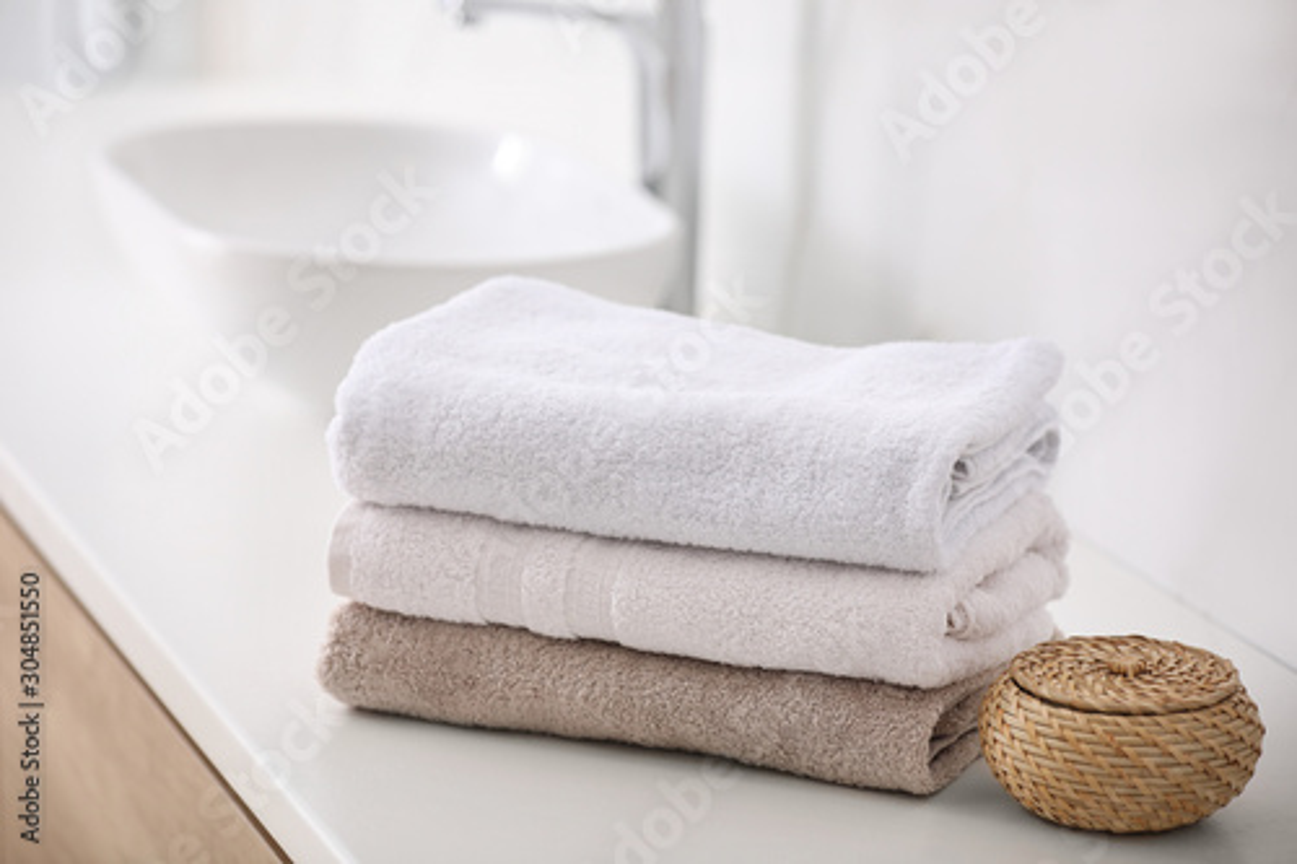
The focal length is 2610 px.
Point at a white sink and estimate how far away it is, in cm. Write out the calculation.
Location: (367, 229)
Opposite edges: (118, 229), (678, 229)
Size in pixels = 678 - 118 = 560 px
Physical size ≈ 40.3 cm
Distance = focal length · physical size / size in pixels = 2610 · 40.3 / 560 = 187.8 cm
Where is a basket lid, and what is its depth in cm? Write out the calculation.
Location: (1124, 675)
Opposite edges: (1010, 668), (1238, 681)
Size in pixels = √((1238 - 1010)² + (681 - 668)²) = 228 px
Physical size ≈ 9.7 cm
Distance = focal length · physical size / size in pixels = 2610 · 9.7 / 228 = 111.0 cm
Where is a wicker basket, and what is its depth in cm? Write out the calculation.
Location: (1121, 732)
Opposite edges: (979, 725), (1259, 740)
Size in pixels = √((1259 - 979)² + (740 - 725)²) = 280 px
Physical size ≈ 11.6 cm
Distance = focal length · physical size / size in pixels = 2610 · 11.6 / 280 = 108.1 cm
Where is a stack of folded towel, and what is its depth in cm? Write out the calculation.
Location: (693, 533)
Opposite edges: (351, 507), (1062, 564)
Size in pixels = √((1062 - 351)² + (564 - 507)²) = 713 px
Physical size ≈ 31.6 cm
Distance = focal length · physical size / size in pixels = 2610 · 31.6 / 713 = 115.7 cm
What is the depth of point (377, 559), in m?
1.192
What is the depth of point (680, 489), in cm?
113.4
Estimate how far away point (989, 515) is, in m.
1.171
